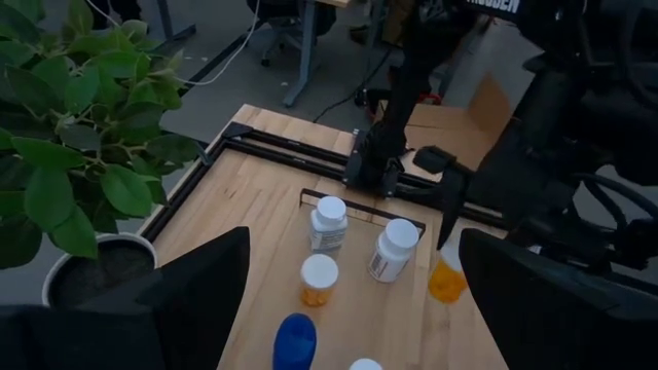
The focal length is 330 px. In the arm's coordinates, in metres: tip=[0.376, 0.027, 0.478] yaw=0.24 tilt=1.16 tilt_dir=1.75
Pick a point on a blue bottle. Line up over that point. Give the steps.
Blue bottle: at (295, 342)
Where the gripper would land: below the picture
Error right in the picture ≈ -0.010 m
Error up in the picture ≈ 0.062 m
Picture right, in the arm's axes = (cos(yaw), sin(yaw)) = (cos(0.24), sin(0.24)) = (0.971, 0.238)
Picture up, in the arm's axes = (-sin(yaw), cos(yaw)) = (-0.238, 0.971)
Move = error right × picture right + error up × picture up = -0.010 × (0.971, 0.238) + 0.062 × (-0.238, 0.971) = (-0.024, 0.058) m
Goal = tip + move = (0.376, 0.027) + (-0.024, 0.058) = (0.352, 0.085) m
Distance to move = √((-0.024)² + 0.058²) = 0.063 m
Lined up to begin with (within 0.02 m)? 0.063 ≥ 0.02, so no
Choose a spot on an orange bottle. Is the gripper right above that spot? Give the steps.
Orange bottle: at (317, 280)
Where the gripper would land: below the picture
Error right in the picture ≈ 0.010 m
Error up in the picture ≈ 0.144 m
Picture right, in the arm's axes = (cos(yaw), sin(yaw)) = (cos(0.24), sin(0.24)) = (0.971, 0.238)
Picture up, in the arm's axes = (-sin(yaw), cos(yaw)) = (-0.238, 0.971)
Move = error right × picture right + error up × picture up = 0.010 × (0.971, 0.238) + 0.144 × (-0.238, 0.971) = (-0.025, 0.142) m
Goal = tip + move = (0.376, 0.027) + (-0.025, 0.142) = (0.351, 0.169) m
Distance to move = √((-0.025)² + 0.142²) = 0.144 m
Lined up (within 0.02 m)? 0.144 ≥ 0.02, so no
